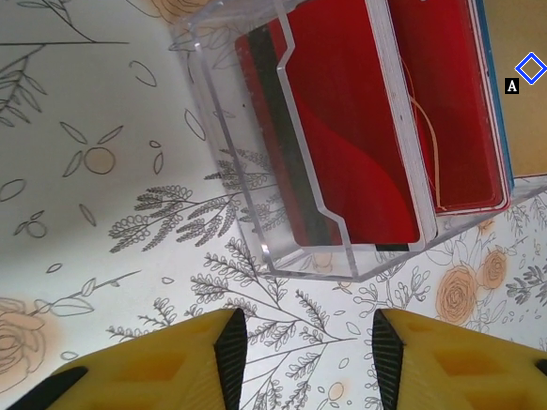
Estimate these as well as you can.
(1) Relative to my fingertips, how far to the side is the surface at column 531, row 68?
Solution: right by 7.6 centimetres
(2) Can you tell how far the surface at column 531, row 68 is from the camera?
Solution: 12.4 centimetres
